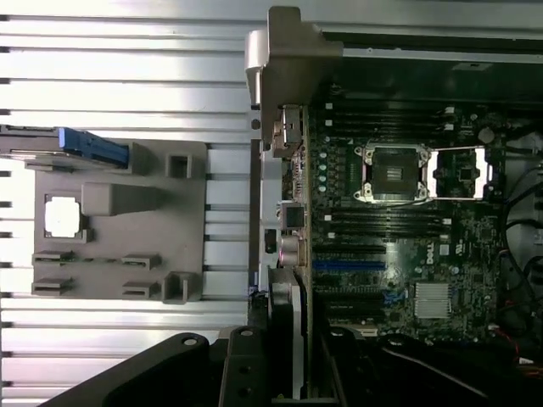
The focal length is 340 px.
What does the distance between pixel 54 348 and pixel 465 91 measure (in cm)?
60.9

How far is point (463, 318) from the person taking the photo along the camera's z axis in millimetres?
426

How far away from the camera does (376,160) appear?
1.368 ft

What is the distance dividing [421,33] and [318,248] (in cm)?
30.6

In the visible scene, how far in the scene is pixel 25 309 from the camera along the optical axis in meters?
0.444

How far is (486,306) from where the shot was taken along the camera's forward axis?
1.399 feet

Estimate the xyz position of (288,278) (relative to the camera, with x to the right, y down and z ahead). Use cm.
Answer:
(0.7, 2.9, 13.4)

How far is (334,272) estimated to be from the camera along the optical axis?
0.423 m

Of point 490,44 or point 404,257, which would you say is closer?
point 490,44

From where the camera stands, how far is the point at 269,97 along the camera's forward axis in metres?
0.126

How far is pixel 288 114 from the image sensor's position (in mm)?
131

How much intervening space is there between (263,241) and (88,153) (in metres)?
0.186

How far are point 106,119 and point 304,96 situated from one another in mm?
391

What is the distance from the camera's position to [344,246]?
0.421m

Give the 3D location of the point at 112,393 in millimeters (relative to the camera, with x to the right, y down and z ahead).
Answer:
(-36, 42, 74)

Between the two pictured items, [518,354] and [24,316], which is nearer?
[518,354]

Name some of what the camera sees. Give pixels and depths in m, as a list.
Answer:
- CPU socket (394, 174): 0.418 m

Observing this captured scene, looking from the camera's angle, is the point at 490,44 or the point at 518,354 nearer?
the point at 490,44
